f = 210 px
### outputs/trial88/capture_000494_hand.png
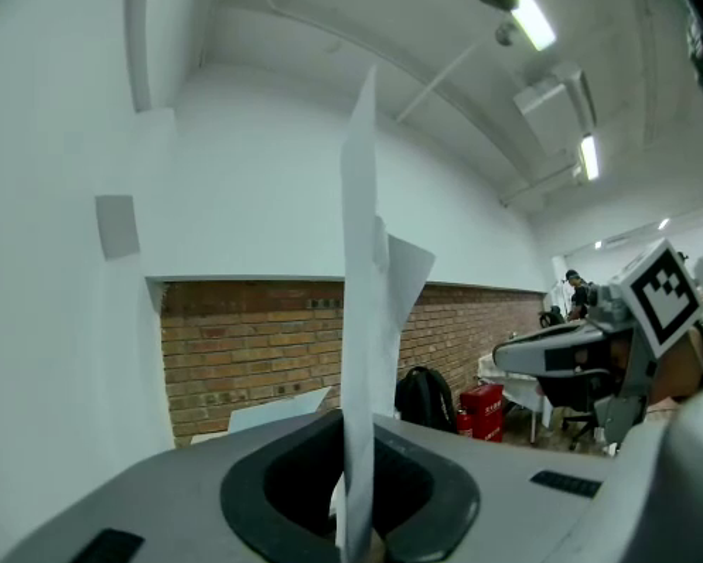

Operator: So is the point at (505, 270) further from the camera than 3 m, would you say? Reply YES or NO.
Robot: NO
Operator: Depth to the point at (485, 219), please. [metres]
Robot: Around 2.30 m
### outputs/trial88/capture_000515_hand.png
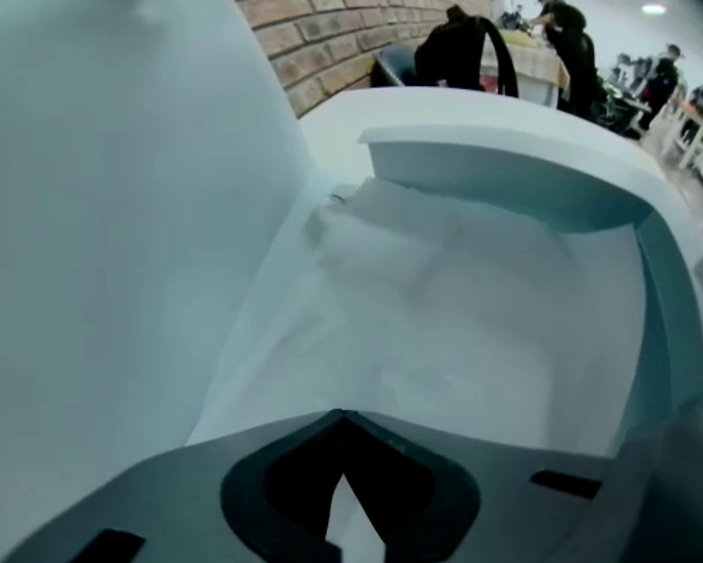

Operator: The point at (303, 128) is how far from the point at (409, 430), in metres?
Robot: Around 0.43 m
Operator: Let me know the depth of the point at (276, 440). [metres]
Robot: Around 0.06 m
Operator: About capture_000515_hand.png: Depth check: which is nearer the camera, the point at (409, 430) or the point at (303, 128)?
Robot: The point at (409, 430)
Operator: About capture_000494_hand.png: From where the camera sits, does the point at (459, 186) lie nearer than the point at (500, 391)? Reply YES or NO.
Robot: NO
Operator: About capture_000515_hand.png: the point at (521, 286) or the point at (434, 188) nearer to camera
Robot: The point at (521, 286)
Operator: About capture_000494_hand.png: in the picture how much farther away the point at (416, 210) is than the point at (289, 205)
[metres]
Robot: Around 0.54 m
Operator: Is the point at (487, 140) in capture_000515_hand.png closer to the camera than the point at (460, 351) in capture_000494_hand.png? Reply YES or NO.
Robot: YES
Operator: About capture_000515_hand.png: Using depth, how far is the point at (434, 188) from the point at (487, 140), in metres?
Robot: Around 0.05 m
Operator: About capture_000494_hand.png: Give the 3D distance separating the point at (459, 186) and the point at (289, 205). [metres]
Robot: Around 1.98 m
